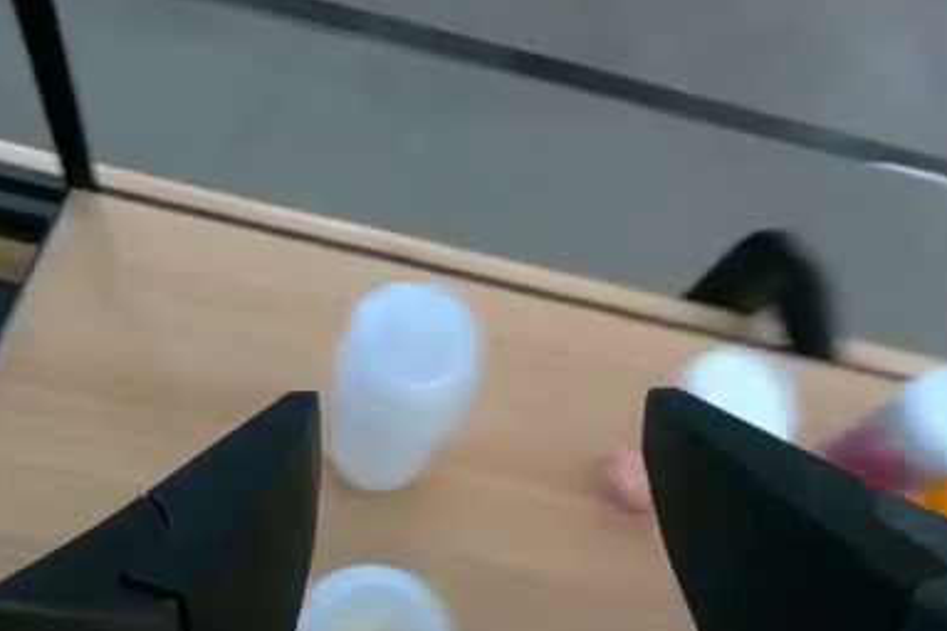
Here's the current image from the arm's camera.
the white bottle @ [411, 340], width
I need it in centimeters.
About 3.1 cm.

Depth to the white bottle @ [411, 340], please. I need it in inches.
About 7.1 in.

